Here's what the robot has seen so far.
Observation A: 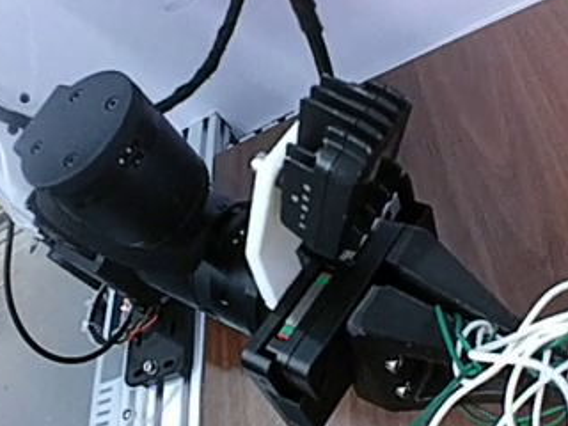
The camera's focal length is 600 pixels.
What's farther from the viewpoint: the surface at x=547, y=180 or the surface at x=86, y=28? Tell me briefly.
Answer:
The surface at x=86, y=28 is more distant.
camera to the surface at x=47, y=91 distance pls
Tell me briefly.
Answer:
Roughly 64 cm.
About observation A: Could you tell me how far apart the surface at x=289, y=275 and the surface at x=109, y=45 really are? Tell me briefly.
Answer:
Approximately 47 cm.
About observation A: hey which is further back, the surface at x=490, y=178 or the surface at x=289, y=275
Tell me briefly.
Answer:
Farther: the surface at x=490, y=178
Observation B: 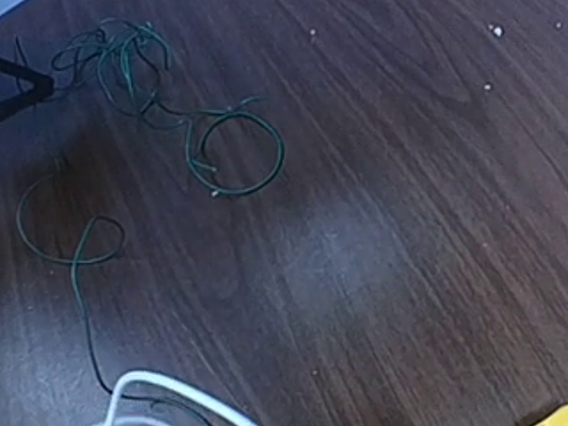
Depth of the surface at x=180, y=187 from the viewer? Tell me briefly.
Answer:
42 cm from the camera.
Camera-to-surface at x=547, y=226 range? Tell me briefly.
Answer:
Looks like 34 cm.
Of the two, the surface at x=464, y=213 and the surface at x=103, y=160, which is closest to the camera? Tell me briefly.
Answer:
The closer one is the surface at x=464, y=213.
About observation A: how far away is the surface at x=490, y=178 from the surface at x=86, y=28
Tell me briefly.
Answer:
Approximately 42 cm.
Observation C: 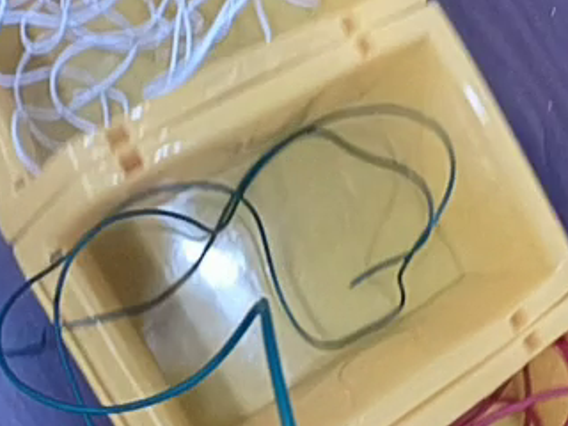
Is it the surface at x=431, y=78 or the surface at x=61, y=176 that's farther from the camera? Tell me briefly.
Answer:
Looks like the surface at x=431, y=78.
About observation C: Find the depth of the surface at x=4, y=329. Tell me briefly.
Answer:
Somewhere near 24 cm.
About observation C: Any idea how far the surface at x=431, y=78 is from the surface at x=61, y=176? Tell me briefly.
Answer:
Estimated: 14 cm.
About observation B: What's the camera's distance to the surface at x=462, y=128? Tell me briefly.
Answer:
About 38 cm.
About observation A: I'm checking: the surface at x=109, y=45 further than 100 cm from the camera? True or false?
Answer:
False
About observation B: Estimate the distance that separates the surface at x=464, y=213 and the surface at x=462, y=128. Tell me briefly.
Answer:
Straight line: 6 cm.
